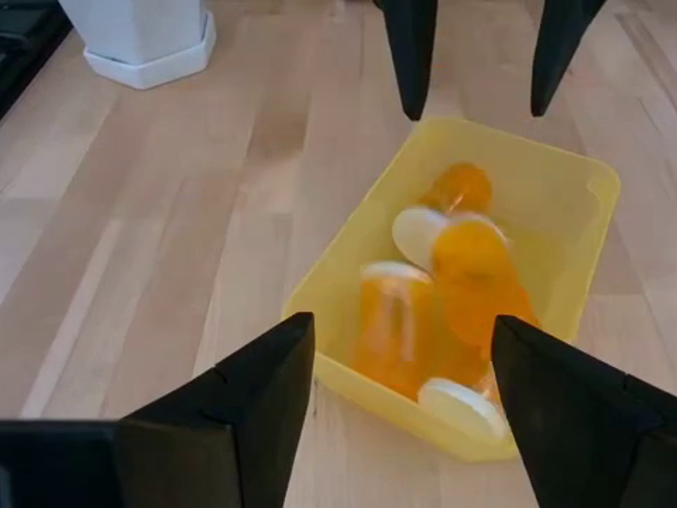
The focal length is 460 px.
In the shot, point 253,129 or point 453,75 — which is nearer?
point 253,129

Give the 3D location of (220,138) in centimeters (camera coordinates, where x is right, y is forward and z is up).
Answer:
(-10.3, 40.7, 10.1)

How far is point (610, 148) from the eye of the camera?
1.208 ft

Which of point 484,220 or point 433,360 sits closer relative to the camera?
point 433,360

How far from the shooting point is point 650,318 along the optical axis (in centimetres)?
27.4

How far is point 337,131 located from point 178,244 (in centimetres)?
16.7

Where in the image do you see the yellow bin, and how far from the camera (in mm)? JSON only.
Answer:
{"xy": [586, 175], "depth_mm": 271}

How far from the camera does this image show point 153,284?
0.317 metres

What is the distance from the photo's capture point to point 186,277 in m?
0.319

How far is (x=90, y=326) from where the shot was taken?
0.300 meters

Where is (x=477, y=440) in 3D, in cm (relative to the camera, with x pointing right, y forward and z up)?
(6.0, 19.1, -8.0)

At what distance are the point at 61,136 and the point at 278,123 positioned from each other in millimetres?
196

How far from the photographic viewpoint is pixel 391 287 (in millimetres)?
248

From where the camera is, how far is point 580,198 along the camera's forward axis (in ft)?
0.921

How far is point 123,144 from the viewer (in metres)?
0.411

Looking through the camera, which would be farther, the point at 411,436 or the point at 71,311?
the point at 71,311

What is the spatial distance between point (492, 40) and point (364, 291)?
1.218 feet

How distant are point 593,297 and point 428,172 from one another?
0.137 m
